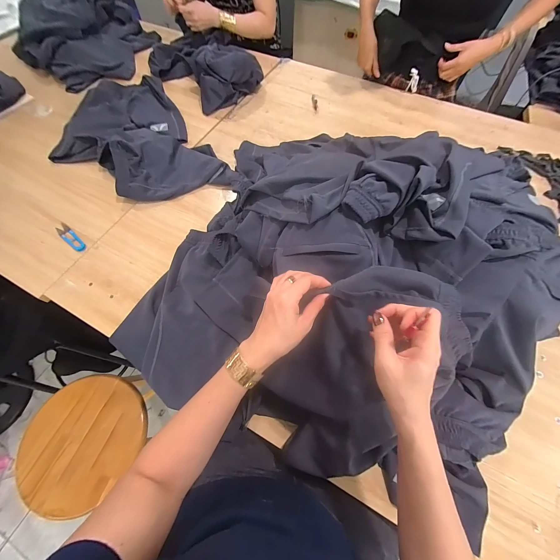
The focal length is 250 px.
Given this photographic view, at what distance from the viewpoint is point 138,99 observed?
841 mm

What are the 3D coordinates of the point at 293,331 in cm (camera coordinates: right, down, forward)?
(1.7, 6.3, 30.6)

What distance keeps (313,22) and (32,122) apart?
65.62 inches

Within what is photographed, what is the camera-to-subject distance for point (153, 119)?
2.646ft

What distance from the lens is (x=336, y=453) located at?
34.7 cm

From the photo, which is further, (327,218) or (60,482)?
(60,482)

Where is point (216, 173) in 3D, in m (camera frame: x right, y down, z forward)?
(-0.179, -0.302, 0.701)

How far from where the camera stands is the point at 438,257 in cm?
39.9

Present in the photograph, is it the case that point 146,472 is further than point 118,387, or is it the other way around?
point 118,387

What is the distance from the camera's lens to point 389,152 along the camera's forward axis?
53.7 cm

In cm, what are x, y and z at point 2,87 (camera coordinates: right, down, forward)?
(-92.2, -64.0, 82.4)

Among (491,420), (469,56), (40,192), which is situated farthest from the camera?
(469,56)

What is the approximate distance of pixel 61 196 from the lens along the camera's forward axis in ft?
2.247

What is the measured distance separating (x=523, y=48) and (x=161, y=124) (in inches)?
55.13

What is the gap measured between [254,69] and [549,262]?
963 millimetres

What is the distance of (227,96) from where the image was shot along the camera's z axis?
32.67 inches

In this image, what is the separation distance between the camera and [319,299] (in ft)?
1.072

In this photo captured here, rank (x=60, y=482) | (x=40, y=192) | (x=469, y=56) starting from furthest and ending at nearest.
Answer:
1. (x=469, y=56)
2. (x=40, y=192)
3. (x=60, y=482)

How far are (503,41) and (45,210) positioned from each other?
1.395 metres

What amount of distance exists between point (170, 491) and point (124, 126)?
3.105 ft

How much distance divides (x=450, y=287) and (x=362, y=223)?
0.516 ft

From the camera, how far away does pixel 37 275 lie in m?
0.578

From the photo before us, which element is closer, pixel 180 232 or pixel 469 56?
pixel 180 232
